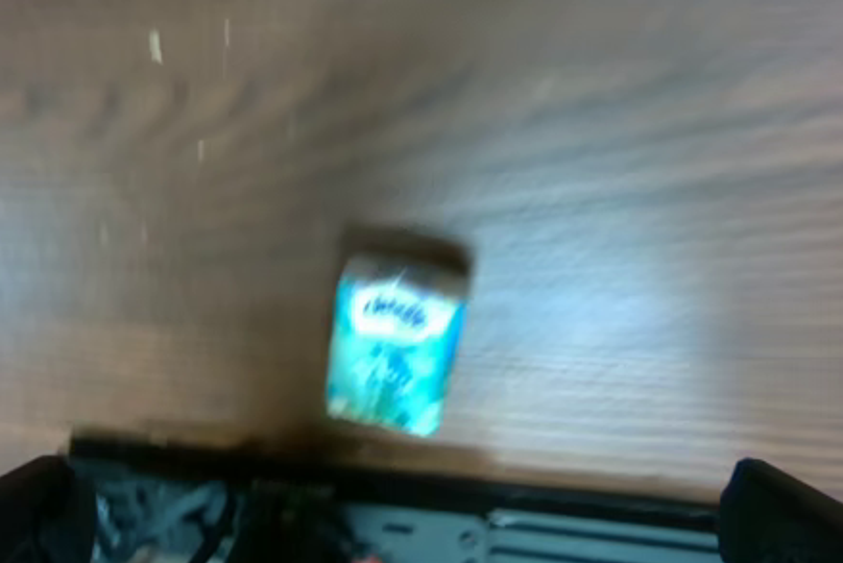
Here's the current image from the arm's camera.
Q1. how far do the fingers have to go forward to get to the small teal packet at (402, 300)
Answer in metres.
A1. Approximately 0.144 m.

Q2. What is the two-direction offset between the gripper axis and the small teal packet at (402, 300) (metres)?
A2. Right by 0.008 m / down by 0.044 m.

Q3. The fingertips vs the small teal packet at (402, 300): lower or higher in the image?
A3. Lower.

